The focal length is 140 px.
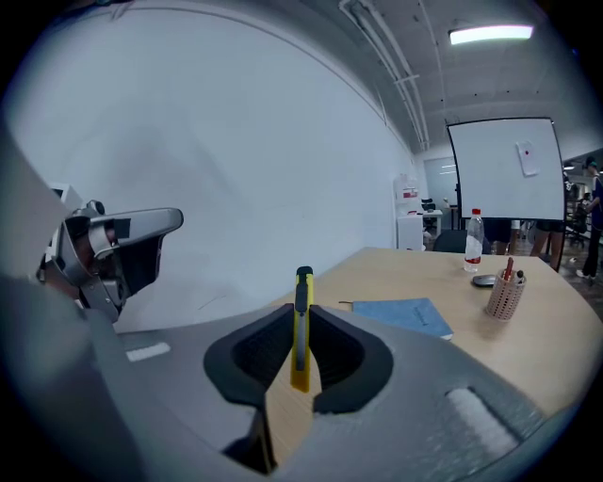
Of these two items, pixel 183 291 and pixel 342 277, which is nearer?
pixel 183 291

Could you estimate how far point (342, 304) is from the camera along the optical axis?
0.373 meters

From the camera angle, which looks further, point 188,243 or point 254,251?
point 254,251

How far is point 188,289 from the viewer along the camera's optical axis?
0.307 m

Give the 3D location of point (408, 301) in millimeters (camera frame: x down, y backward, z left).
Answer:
(169, -301, -277)

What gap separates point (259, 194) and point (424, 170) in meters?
4.786

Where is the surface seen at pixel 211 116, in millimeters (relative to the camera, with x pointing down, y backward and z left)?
(-371, -313, 278)

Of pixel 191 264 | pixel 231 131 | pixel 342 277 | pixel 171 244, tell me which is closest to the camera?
pixel 171 244

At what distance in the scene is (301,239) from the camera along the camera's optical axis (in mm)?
556

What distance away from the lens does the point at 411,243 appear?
139.0 cm

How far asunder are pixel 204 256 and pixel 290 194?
0.355 meters

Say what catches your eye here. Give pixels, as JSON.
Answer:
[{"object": "yellow utility knife", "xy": [302, 310]}]

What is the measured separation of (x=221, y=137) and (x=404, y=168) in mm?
2793

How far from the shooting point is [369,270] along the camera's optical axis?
0.548 m

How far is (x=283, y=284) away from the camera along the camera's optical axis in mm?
500

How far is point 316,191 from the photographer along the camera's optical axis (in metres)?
0.607

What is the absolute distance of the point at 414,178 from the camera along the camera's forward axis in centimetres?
128.3

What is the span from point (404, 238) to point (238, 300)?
1736 millimetres
